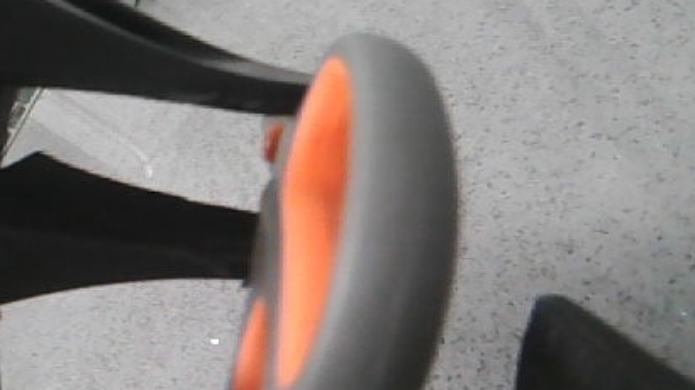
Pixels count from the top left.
Depth estimate for the scissors, please. [millimeters] Digits only.
77
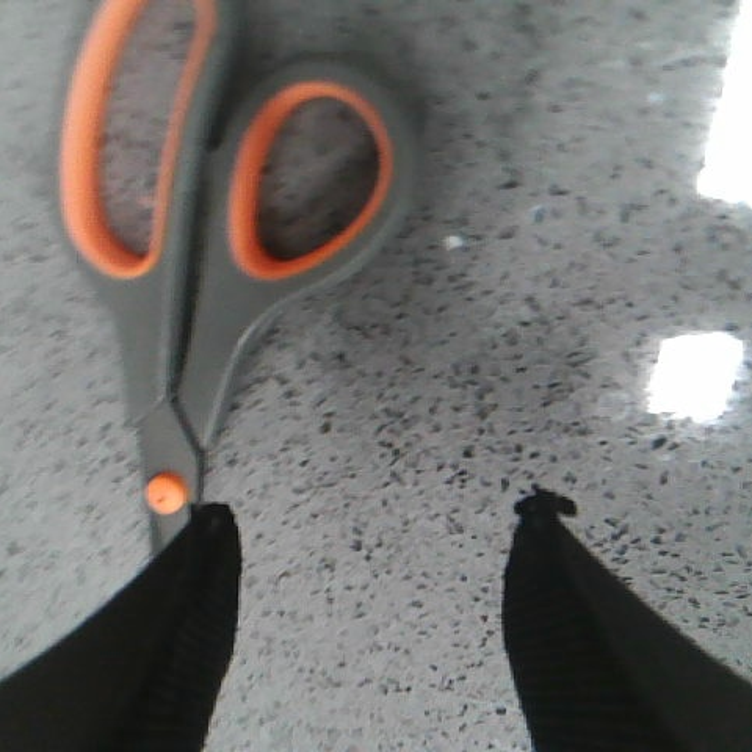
Depth estimate for the scissors located at (191, 298), please. [millimeters] Digits only.
175
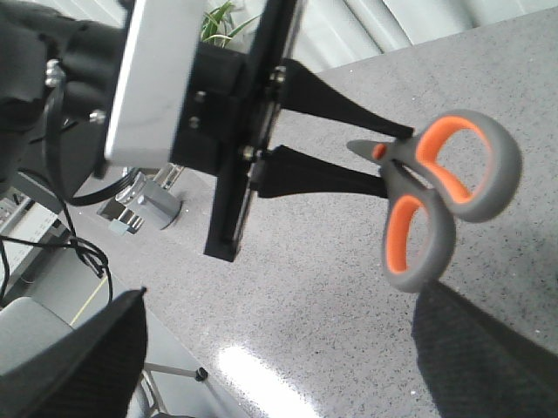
Depth estimate for the scissors, please. [millimeters] Digits only.
161
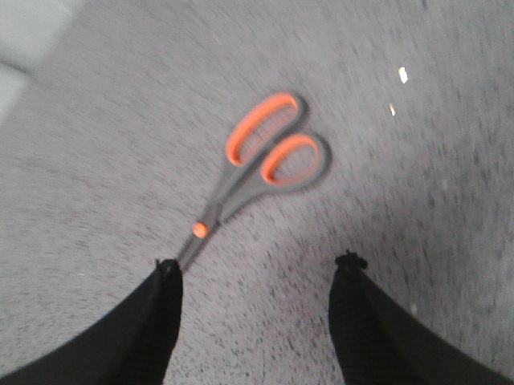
Depth estimate for the small pale crumb located at (402, 72), please. [millimeters] Digits only.
252
